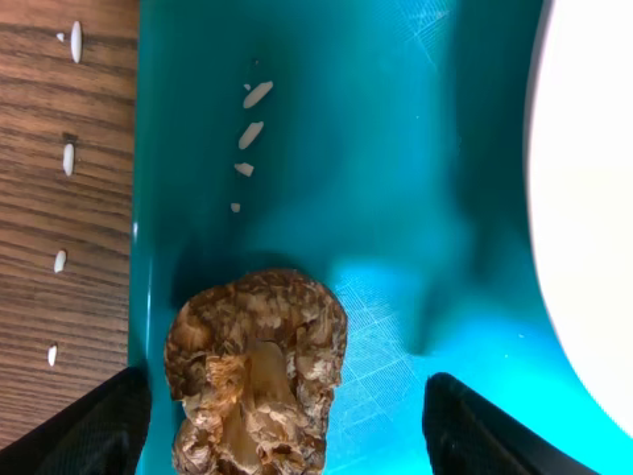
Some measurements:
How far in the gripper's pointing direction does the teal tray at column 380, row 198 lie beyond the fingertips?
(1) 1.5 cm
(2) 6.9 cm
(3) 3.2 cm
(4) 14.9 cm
(1) 1.5 cm
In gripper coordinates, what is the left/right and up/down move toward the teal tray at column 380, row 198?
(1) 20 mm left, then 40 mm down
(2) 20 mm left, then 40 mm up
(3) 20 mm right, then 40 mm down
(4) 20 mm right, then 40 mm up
(4) 20 mm right, then 40 mm up
